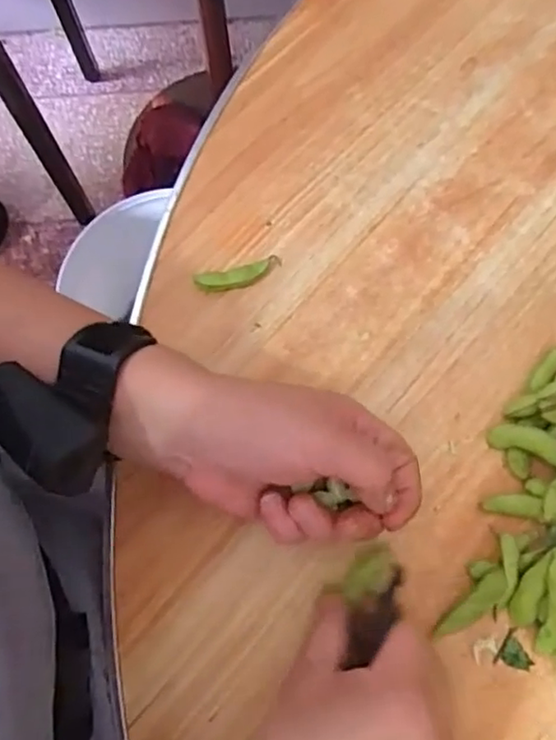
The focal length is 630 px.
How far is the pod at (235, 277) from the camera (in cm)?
38.9
